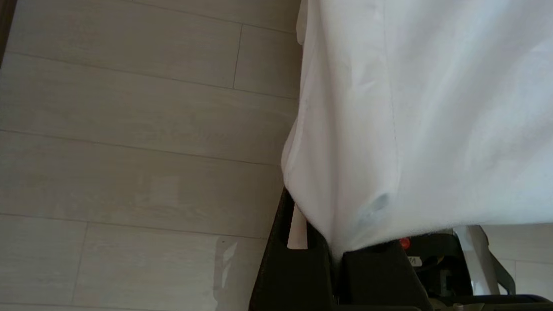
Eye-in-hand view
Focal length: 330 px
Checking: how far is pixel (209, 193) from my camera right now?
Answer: 87.5 cm
